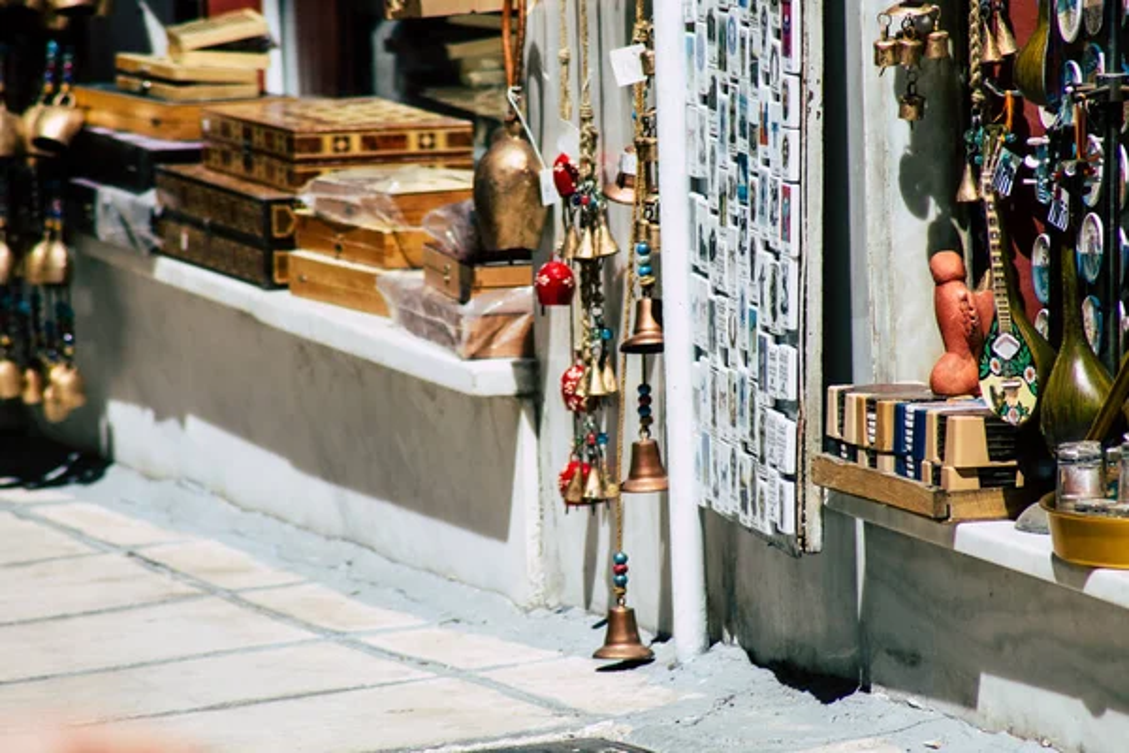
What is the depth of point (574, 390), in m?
11.52
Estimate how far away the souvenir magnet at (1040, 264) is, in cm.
946.3
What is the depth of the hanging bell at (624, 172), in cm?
1129.1
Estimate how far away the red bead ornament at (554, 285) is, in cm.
1150.1
